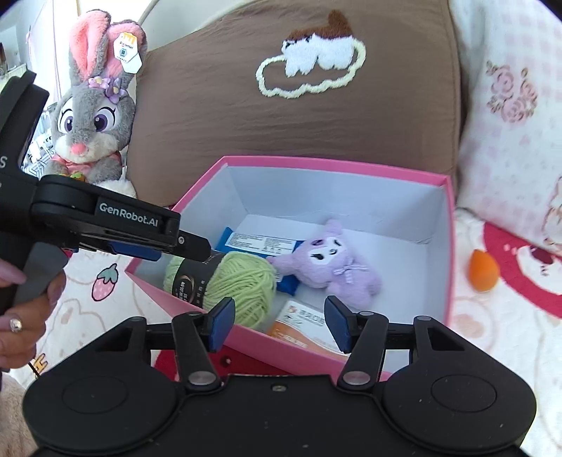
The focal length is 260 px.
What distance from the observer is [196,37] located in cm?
36.9

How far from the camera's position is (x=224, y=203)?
0.364 m

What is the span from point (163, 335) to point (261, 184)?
0.293m

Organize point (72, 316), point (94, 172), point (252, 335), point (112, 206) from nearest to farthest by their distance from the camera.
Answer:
point (112, 206)
point (252, 335)
point (72, 316)
point (94, 172)

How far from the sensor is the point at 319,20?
0.245 metres

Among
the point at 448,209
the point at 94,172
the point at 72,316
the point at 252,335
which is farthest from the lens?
the point at 94,172

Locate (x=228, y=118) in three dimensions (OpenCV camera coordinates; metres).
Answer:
(-0.072, -0.184, 0.349)

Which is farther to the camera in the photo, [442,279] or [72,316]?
[72,316]

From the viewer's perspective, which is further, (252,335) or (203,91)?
(203,91)

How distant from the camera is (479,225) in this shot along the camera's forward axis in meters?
0.301

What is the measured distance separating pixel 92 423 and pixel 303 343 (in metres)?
0.211

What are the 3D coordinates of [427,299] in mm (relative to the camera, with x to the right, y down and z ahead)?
(154, 57, 234)

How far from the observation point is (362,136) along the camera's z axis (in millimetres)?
285

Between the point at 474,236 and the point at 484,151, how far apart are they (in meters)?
0.119

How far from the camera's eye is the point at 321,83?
0.894 feet

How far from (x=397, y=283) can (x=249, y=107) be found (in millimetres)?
299

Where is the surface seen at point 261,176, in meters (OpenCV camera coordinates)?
(-0.022, -0.090, 0.340)

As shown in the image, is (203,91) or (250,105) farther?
(203,91)

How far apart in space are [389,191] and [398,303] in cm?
12.4

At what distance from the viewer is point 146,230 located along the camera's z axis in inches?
4.91

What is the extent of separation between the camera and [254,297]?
218 millimetres

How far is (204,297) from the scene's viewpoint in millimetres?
219

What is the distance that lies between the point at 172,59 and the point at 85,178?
298 millimetres
